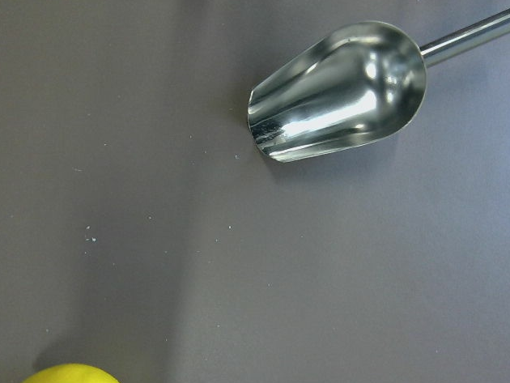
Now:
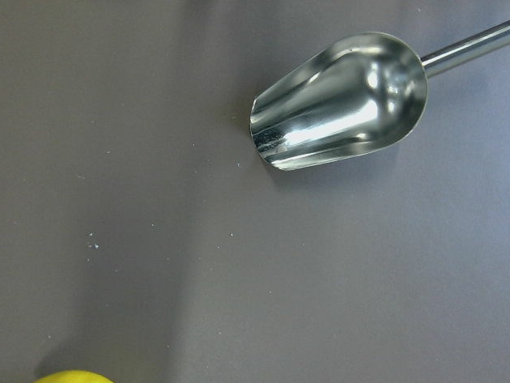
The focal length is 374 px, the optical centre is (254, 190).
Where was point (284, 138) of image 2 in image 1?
[282, 129]
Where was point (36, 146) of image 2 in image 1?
[32, 139]
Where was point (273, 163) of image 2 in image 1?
[271, 154]
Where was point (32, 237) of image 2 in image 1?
[29, 231]
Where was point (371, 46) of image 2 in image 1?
[369, 36]
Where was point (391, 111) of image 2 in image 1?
[390, 101]
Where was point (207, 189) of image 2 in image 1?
[205, 182]
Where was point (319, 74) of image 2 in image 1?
[317, 64]
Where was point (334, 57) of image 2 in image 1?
[332, 47]
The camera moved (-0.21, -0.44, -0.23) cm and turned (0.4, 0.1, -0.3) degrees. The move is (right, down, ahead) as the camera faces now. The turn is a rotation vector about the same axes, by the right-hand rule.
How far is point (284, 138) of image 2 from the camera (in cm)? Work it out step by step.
Match in image 1: (282, 129)
Lens distortion: small
With the camera's turn undone = (282, 129) rotated by (-0.4, -0.1, 0.3) degrees = (282, 132)
Disparity in y = 132 - 138 = -6 px, too small to triangulate
Depth: about 32.2 cm
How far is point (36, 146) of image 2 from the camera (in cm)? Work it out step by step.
Match in image 1: (32, 139)
Lens distortion: small
With the camera's turn undone = (32, 139) rotated by (-0.4, -0.1, 0.3) degrees = (32, 140)
Disparity in y = 140 - 146 = -6 px, too small to triangulate
Depth: about 32.5 cm
